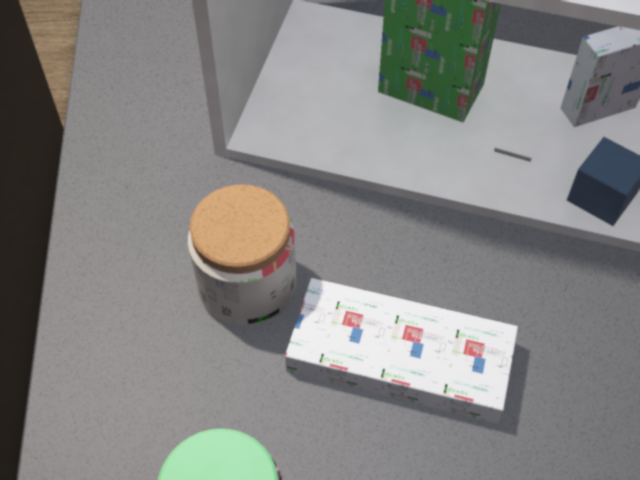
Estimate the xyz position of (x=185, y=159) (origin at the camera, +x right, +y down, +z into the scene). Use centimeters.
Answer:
(-13.1, -7.8, 89.3)

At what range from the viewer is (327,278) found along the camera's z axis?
0.817 metres

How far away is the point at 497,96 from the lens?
0.922 meters

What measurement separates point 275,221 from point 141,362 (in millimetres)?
168

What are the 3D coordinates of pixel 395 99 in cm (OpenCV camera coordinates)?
(7.6, -14.1, 92.0)

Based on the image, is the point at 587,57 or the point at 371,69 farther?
the point at 371,69

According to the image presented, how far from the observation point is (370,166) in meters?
0.872

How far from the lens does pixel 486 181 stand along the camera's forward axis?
0.862 metres

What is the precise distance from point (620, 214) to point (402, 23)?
0.262m

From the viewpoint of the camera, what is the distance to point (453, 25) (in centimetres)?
81.1

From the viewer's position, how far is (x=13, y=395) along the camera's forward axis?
142.6 cm

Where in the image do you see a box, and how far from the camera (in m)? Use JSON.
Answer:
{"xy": [604, 76], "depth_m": 0.847}

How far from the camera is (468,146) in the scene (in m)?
0.885

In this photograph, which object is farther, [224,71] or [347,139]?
[347,139]

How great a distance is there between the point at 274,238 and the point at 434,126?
254 mm

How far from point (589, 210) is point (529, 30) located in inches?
10.02

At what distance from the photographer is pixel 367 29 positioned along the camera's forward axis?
97.6 cm

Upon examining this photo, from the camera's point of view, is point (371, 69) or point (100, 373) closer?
point (100, 373)
